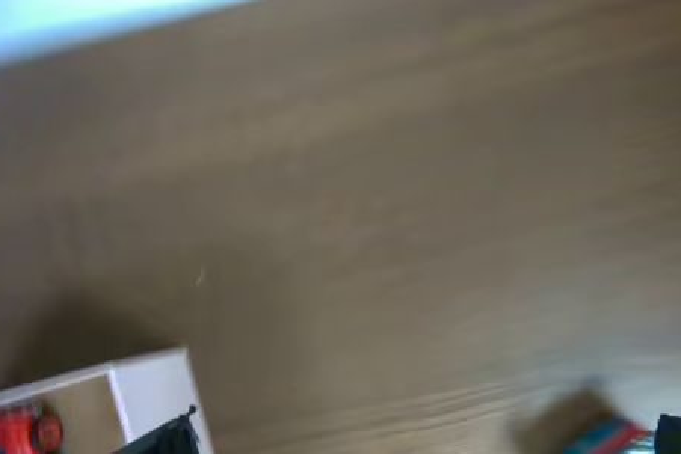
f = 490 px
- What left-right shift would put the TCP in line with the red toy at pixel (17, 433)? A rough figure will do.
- That's 31 cm left.
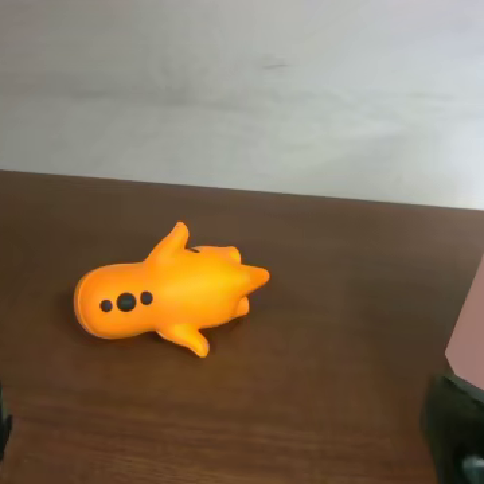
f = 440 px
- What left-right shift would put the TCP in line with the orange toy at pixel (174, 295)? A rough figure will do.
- That's 3 cm left.
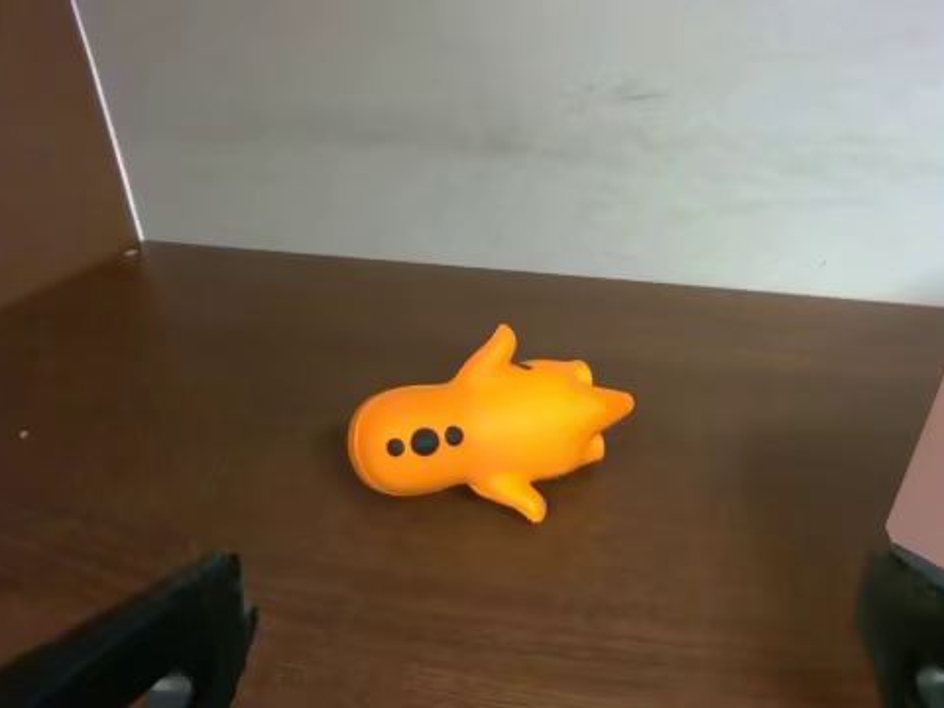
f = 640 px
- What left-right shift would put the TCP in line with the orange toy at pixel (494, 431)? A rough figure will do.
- That's 3 cm left.
